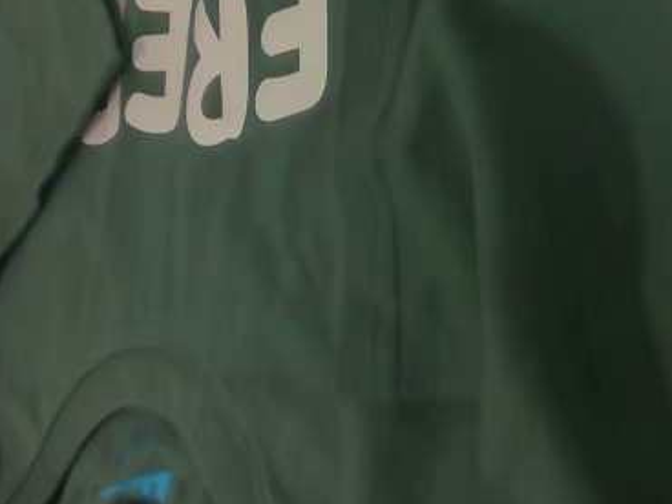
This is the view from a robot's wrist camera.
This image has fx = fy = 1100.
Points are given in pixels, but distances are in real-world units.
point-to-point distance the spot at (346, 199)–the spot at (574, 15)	0.083 m.
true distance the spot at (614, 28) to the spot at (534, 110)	0.025 m.
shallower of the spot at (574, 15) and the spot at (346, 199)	The spot at (574, 15).
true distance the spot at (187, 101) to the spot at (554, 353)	0.179 m.
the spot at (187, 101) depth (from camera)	0.371 m.
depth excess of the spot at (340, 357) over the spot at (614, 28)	0.059 m.
